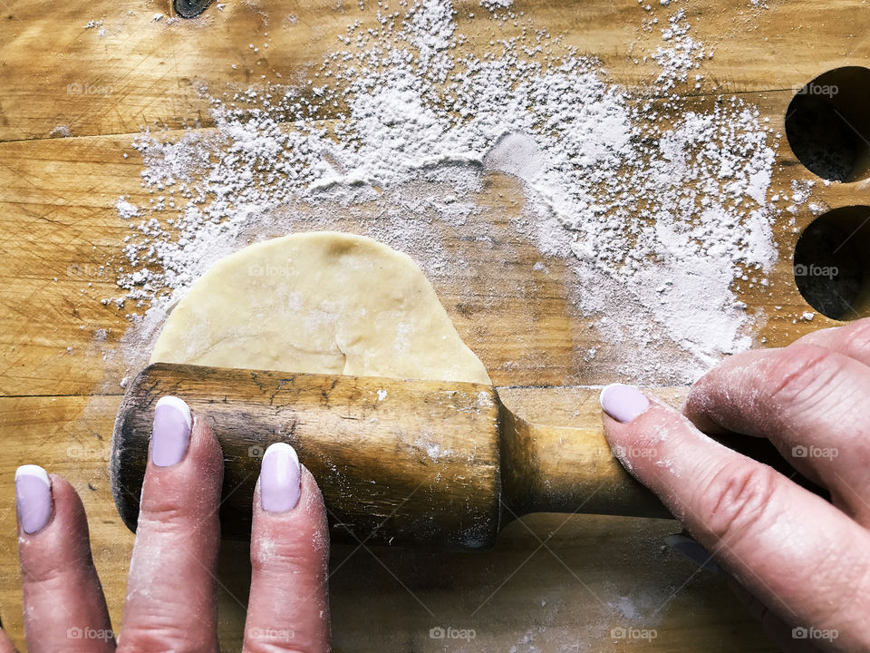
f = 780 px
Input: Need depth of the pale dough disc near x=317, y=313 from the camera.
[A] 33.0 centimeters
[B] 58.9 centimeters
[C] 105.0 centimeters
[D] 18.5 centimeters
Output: [D]
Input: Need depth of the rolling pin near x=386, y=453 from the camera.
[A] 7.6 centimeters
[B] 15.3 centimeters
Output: [B]
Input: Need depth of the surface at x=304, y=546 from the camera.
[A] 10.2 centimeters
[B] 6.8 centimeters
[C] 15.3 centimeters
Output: [C]
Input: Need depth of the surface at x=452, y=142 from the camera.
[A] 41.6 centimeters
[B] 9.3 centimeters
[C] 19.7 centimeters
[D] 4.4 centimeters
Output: [C]
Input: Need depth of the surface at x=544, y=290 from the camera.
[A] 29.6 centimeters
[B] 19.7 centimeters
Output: [B]
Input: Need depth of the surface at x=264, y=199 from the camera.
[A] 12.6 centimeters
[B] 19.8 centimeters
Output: [B]
